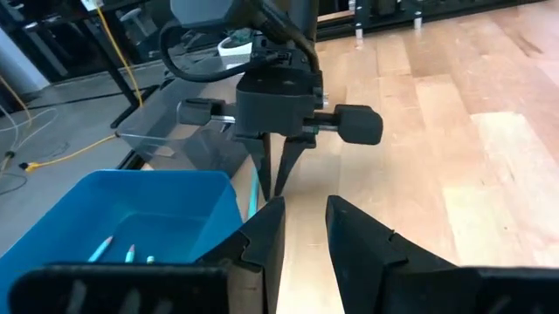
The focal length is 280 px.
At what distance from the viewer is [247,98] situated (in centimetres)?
21.2

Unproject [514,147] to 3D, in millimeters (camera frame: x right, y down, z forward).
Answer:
(223, -11, 267)

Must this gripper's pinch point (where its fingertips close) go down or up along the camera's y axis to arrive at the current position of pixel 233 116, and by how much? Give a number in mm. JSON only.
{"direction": "up", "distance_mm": 61}

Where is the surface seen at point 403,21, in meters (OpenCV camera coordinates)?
(0.230, -0.264, 0.534)

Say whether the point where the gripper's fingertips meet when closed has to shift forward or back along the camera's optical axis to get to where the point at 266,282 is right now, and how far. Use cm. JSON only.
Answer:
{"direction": "back", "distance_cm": 5.2}

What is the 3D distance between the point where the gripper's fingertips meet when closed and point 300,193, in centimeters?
18.8

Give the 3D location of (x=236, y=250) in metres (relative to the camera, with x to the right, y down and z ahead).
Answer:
(-0.010, 0.020, 0.063)

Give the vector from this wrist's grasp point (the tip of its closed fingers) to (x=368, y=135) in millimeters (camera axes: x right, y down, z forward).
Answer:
(67, -41, 143)

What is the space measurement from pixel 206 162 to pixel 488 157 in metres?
0.281

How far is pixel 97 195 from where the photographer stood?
1.011 ft

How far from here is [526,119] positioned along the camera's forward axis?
29.1 cm

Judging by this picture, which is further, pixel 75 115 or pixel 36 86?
pixel 36 86

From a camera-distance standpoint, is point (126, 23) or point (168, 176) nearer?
point (168, 176)

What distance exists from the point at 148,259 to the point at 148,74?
3.452 m

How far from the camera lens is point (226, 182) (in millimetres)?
245

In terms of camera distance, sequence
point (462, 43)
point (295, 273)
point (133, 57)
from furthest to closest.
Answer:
point (133, 57) → point (462, 43) → point (295, 273)

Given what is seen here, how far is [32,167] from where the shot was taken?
243.7 cm

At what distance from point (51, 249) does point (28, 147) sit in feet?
10.969

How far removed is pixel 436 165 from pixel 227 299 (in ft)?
0.950

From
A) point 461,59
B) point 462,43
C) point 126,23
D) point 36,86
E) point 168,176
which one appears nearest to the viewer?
point 168,176

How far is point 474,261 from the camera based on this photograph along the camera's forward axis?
0.668ft

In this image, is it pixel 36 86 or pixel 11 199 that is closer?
pixel 11 199

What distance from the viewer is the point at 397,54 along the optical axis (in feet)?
1.529

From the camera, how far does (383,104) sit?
37.5 centimetres

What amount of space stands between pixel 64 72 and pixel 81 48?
502 mm

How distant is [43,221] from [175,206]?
4.57 inches

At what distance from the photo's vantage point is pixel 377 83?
0.416m
